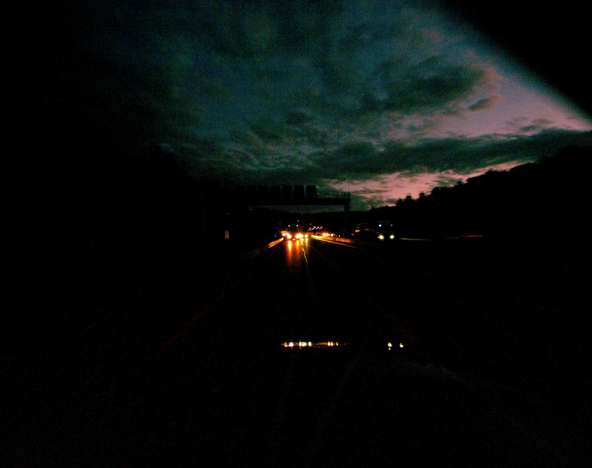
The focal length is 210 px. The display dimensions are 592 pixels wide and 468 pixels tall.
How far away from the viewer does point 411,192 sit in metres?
68.9

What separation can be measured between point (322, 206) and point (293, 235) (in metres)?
18.4

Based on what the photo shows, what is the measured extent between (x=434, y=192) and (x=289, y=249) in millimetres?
58883

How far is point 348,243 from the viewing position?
21.9m

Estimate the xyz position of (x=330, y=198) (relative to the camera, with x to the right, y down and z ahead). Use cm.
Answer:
(486, -558, 3066)

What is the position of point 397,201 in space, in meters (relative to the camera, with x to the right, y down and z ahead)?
(36.76, -12.82, 76.34)

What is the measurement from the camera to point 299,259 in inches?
515

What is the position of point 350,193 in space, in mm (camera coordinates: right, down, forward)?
(7966, -6310, 30805)

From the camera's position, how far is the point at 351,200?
30.7 meters

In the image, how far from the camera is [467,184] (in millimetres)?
49119

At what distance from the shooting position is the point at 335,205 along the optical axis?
102ft

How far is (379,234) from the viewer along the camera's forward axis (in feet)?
128

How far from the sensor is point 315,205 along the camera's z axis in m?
31.3

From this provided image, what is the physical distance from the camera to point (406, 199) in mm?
69567
